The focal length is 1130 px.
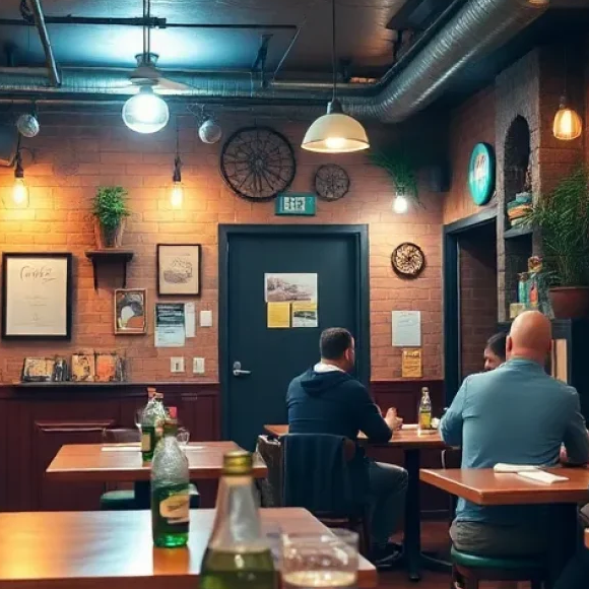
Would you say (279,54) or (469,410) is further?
(279,54)

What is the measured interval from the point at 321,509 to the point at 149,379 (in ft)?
10.1

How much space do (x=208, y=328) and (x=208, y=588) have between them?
283 inches

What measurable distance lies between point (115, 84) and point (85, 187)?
3.35 feet

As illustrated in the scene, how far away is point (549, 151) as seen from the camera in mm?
6718

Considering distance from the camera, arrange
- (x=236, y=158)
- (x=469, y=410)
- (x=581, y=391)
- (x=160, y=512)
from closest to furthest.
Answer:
1. (x=160, y=512)
2. (x=469, y=410)
3. (x=581, y=391)
4. (x=236, y=158)

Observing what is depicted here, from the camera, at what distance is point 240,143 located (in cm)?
854

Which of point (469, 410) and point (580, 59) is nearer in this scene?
point (469, 410)

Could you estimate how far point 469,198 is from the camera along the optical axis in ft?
27.0

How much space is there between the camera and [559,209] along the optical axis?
608cm

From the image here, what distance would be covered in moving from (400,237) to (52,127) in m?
2.75

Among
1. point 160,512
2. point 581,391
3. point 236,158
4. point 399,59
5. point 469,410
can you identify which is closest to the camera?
point 160,512

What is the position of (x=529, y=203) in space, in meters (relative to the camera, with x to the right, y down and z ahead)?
(1.41, -0.54, 6.79)

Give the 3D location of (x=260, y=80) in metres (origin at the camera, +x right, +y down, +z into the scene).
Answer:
(-0.24, -1.51, 8.02)

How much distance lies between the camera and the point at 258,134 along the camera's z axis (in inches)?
336

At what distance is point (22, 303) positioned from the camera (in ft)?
26.9

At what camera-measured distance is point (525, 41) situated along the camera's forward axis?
6845 millimetres

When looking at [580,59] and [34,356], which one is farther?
[34,356]

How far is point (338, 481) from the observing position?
17.9 ft

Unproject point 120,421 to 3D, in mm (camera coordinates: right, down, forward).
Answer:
(-1269, 929, 8178)

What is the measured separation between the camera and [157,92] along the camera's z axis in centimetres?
769

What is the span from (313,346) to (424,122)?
195 cm

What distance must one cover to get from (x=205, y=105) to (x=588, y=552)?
5311 millimetres
